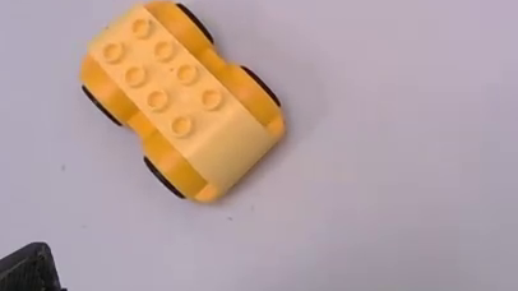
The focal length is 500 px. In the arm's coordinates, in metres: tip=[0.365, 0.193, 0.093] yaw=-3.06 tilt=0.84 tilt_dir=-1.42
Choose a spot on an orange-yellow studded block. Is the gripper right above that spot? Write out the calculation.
Orange-yellow studded block: at (207, 119)
Spot straight below the gripper: (326, 279)
Error right in the image: about -0.044 m
Error up in the image: about 0.061 m
Image right, in the arm's axes = (cos(yaw), sin(yaw)) = (cos(-3.06), sin(-3.06)) = (-0.997, -0.082)
Image up, in the arm's axes = (-sin(yaw), cos(yaw)) = (0.082, -0.997)
Move = error right * image right + error up * image up = -0.044 * (-0.997, -0.082) + 0.061 * (0.082, -0.997) = (0.049, -0.057) m
Goal = tip + move = (0.365, 0.193) + (0.049, -0.057) = (0.414, 0.136) m
Length of the move = sqrt(0.049^2 + (-0.057)^2) = 0.075 m
Lined up (within 0.02 m)? 0.075 >= 0.02, so no
